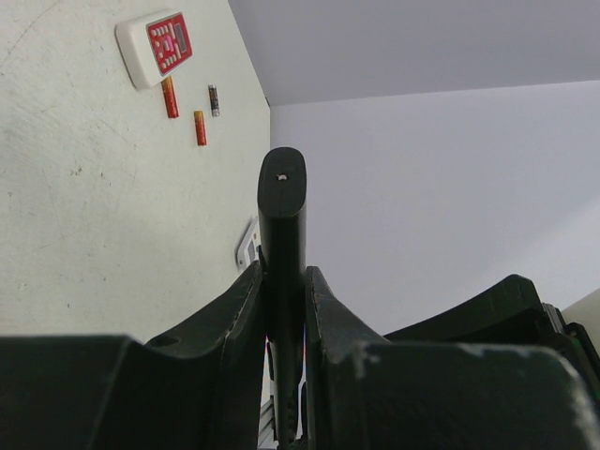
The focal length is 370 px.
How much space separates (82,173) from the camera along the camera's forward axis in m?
0.261

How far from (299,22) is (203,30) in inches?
11.47

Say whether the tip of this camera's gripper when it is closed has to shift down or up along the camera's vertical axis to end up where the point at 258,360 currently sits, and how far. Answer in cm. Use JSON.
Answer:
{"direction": "down", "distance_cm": 2.1}

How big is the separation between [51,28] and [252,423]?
27.4cm

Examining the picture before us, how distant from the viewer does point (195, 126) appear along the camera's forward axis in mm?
468

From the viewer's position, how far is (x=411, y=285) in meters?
0.842

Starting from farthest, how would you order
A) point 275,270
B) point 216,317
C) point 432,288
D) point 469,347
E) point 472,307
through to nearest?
1. point 432,288
2. point 472,307
3. point 275,270
4. point 216,317
5. point 469,347

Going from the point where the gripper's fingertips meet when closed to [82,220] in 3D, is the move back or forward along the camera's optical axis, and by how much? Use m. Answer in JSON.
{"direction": "forward", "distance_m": 0.109}

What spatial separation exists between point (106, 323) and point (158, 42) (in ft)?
0.848

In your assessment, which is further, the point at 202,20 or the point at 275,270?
the point at 202,20

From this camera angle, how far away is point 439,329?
19.1cm

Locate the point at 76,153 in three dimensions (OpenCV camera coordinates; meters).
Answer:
(-0.155, -0.053, 0.255)

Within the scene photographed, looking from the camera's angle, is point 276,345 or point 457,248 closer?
point 276,345

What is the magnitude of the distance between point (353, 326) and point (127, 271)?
0.904ft

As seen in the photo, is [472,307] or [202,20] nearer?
[472,307]

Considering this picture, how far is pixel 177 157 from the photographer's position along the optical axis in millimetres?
415

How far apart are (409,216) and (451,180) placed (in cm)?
13.5

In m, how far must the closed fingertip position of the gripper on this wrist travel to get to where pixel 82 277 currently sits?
0.181

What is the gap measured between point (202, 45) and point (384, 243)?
1.888 feet

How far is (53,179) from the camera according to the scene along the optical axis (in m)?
0.234

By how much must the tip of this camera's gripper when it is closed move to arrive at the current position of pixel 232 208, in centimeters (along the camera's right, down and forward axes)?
(-10.2, -5.1, 46.0)

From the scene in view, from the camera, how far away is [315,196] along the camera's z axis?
3.053ft

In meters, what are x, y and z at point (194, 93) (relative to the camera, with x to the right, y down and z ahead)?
(-0.133, -0.174, 0.470)

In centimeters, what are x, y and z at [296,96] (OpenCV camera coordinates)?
(-0.4, -35.0, 96.8)

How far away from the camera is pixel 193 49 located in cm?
47.3

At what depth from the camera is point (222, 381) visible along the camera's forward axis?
62 mm

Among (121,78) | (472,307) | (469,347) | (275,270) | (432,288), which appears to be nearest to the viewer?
(469,347)
